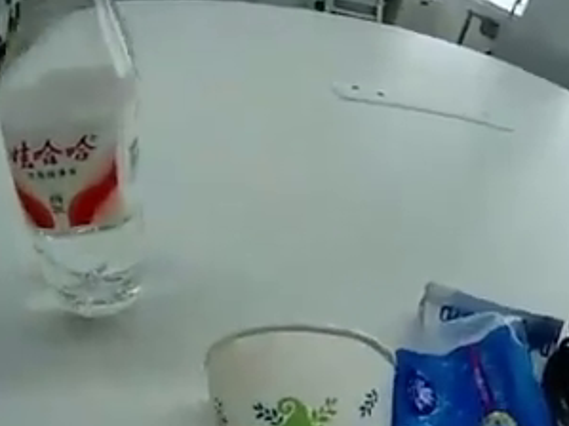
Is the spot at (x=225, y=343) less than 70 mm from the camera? no
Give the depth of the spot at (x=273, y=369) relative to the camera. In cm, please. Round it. 12 cm from the camera.
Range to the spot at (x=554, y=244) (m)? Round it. Approximately 0.32 m.
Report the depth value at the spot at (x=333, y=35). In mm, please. Roughly 744 mm.
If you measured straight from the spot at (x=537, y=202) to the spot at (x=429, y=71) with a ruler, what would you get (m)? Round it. ~0.40 m
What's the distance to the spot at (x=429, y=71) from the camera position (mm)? The camera is 685 mm from the spot at (x=429, y=71).
